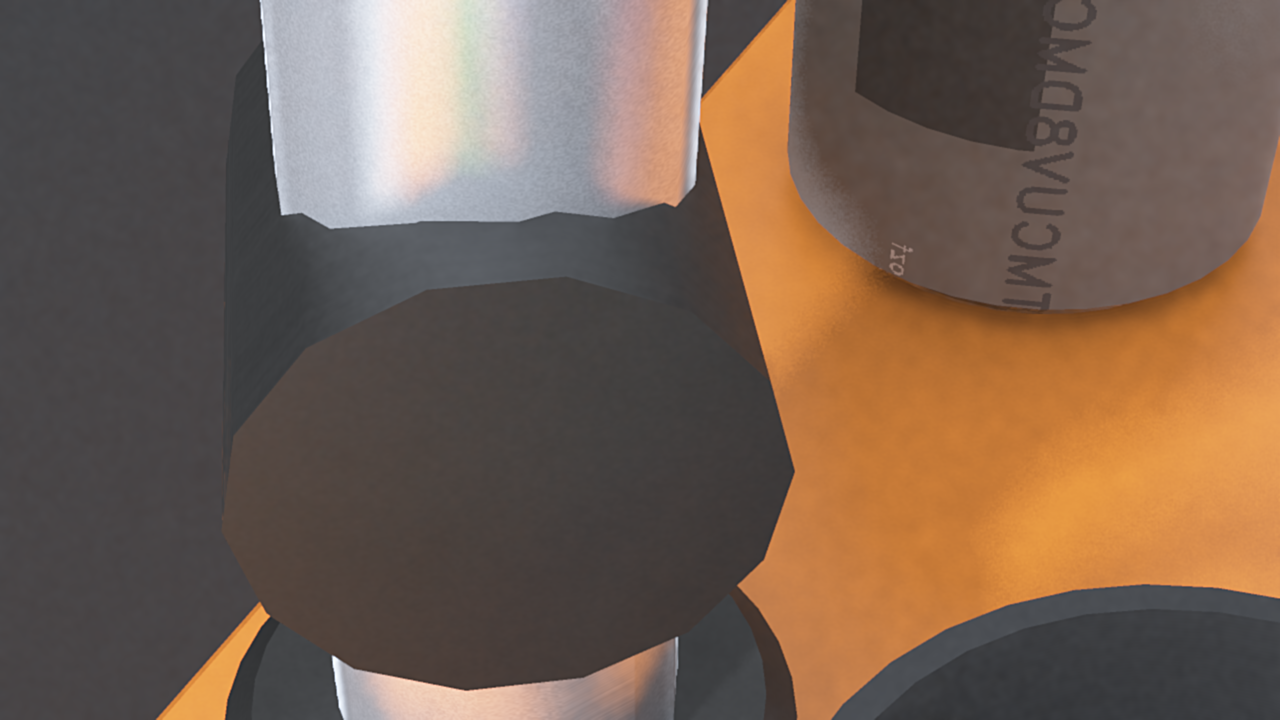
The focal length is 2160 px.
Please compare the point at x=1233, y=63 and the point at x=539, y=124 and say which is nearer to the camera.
The point at x=539, y=124
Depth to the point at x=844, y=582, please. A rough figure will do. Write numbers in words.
Thirteen inches
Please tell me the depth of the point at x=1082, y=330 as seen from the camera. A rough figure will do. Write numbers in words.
Fifteen inches
